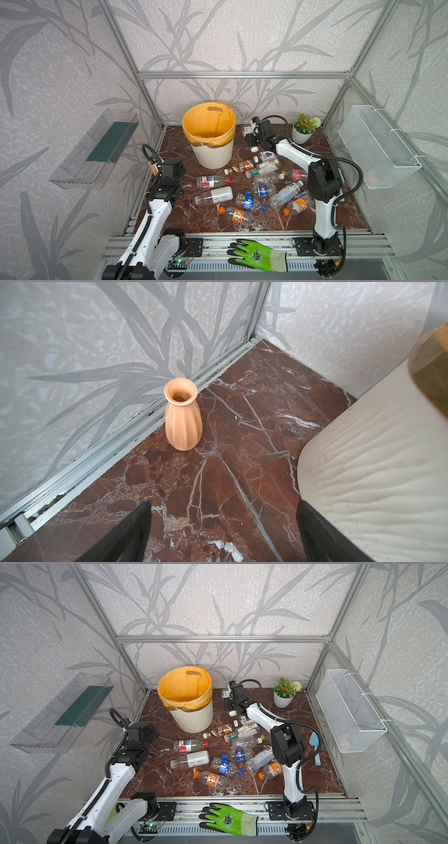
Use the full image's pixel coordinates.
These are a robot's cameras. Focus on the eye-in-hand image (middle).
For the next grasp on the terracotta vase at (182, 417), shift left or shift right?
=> left
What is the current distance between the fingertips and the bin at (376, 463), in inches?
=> 6.4
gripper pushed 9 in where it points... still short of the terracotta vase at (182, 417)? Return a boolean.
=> False
